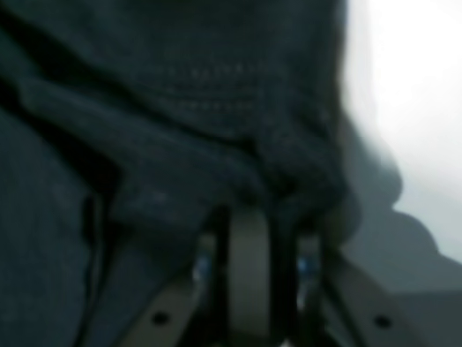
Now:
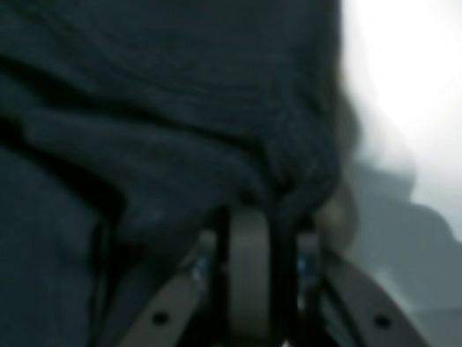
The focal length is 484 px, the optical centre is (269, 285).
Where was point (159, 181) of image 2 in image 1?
moved
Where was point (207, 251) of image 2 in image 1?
on the gripper
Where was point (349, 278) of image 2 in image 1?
on the gripper
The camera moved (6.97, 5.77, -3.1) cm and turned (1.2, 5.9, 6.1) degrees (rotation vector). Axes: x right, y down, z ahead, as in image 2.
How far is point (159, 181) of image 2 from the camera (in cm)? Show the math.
Match in image 1: it moved, so can't triangulate
Depth by eye: about 14.2 cm
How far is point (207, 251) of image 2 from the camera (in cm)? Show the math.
Match in image 1: it moves with the camera, so can't triangulate
Depth by eye: about 10.0 cm
